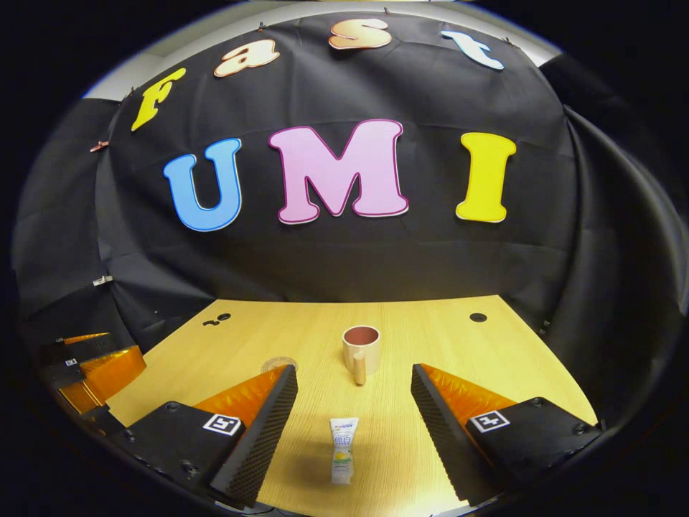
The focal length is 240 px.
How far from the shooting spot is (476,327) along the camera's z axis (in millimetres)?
521

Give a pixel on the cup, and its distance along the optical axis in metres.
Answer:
(361, 351), 0.400 metres

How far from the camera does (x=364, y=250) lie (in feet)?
2.21

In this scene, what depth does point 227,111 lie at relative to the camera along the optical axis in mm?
508

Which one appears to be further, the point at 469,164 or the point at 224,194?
the point at 224,194

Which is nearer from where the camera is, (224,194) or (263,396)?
(263,396)

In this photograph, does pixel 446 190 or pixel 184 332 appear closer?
pixel 446 190

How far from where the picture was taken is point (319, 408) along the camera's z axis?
34.2 centimetres

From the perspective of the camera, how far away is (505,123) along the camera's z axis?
0.44 meters

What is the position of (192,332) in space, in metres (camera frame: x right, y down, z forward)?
(-0.528, 0.286, 0.634)

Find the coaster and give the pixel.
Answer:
(278, 362)

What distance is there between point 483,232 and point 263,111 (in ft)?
2.51

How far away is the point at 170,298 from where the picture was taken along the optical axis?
79.3 centimetres

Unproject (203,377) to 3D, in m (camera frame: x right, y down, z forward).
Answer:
(-0.348, 0.325, 0.415)

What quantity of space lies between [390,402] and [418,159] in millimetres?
647

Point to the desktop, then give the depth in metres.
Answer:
[449, 337], 0.503 metres

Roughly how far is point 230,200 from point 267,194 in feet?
0.41

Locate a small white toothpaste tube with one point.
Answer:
(343, 450)

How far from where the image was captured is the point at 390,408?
12.74 inches

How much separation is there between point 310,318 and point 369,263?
27.0 cm

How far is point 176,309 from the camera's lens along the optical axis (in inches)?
31.97
